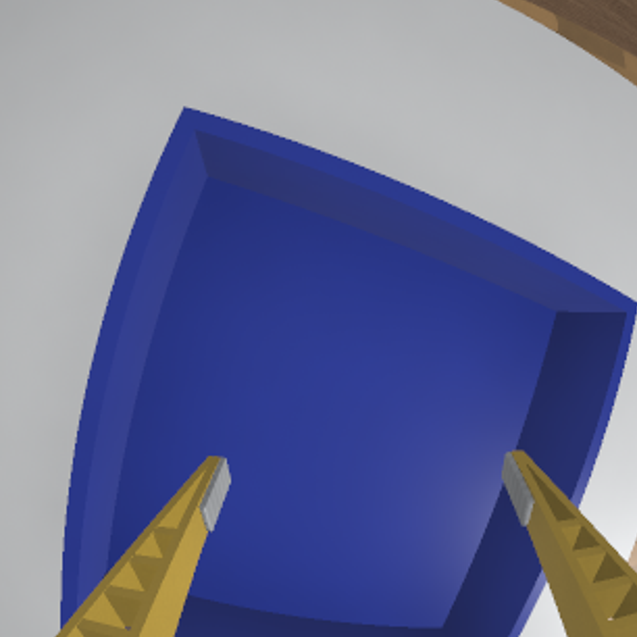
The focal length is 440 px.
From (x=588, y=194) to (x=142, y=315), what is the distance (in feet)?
0.556

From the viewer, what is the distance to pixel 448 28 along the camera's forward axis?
0.144 metres

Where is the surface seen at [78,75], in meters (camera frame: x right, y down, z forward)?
(-0.086, -0.085, 0.124)

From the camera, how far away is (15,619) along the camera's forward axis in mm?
119

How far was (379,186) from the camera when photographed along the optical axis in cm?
9.9

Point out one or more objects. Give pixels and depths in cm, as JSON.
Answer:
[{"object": "tray", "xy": [336, 417], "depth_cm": 13.5}]

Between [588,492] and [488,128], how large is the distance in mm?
157

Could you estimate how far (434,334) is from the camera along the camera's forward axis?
0.140 metres

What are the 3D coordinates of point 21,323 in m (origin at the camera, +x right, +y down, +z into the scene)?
(-0.097, 0.000, 0.123)

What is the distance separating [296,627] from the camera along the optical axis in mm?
127

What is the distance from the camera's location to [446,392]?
5.55 inches

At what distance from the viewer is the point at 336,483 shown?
13.6 cm

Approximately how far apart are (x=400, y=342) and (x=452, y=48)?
0.115m

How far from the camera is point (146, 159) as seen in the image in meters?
0.129

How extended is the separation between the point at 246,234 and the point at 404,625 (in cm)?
15.4
